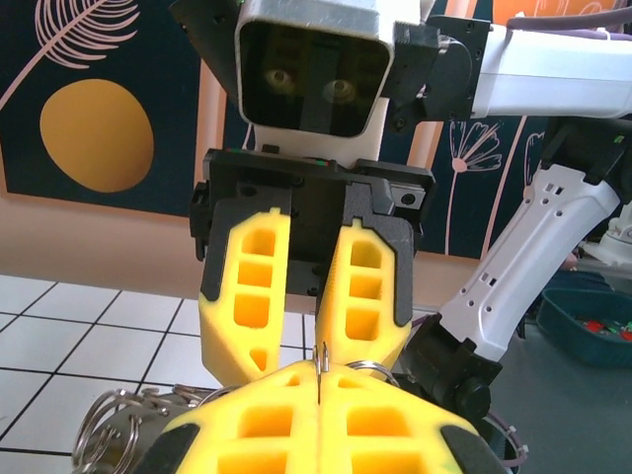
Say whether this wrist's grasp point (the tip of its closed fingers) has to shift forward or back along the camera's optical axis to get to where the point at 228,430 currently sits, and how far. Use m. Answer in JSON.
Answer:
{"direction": "back", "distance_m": 0.029}

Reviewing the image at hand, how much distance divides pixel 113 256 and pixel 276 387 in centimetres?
71.1

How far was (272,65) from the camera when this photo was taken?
10.9 centimetres

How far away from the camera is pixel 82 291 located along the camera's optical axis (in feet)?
2.000

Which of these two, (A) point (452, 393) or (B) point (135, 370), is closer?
(A) point (452, 393)

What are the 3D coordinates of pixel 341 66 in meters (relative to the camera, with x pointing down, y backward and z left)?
(-0.048, -0.107, -0.007)

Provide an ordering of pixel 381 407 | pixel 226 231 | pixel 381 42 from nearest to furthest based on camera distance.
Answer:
pixel 381 407
pixel 381 42
pixel 226 231

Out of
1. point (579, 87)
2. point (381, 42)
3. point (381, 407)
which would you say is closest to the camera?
point (381, 407)

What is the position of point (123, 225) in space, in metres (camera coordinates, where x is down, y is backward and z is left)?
(-0.024, -0.679, 0.332)

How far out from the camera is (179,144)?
636 millimetres

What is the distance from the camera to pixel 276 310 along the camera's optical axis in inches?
4.65

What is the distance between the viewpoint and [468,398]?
37.2cm

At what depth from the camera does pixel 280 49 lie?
0.103m

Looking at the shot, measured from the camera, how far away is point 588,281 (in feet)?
2.691

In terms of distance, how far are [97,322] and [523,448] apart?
0.574 metres

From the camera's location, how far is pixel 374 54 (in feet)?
0.337

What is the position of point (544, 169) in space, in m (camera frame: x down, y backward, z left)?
(-0.068, -0.377, -0.224)

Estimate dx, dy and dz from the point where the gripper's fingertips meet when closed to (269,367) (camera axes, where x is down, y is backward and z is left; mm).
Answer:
(2, -17, 14)

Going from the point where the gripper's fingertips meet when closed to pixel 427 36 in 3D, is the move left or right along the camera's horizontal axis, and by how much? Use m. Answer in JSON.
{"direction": "right", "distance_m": 0.031}

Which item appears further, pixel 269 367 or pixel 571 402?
pixel 571 402

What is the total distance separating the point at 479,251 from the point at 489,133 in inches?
8.48

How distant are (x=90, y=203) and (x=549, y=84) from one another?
0.675 meters

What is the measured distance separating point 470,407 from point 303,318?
1.053ft

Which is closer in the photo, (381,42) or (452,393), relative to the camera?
(381,42)

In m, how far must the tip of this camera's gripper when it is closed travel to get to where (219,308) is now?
0.039

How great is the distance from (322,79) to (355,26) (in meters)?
0.019

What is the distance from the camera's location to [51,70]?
58.5 centimetres
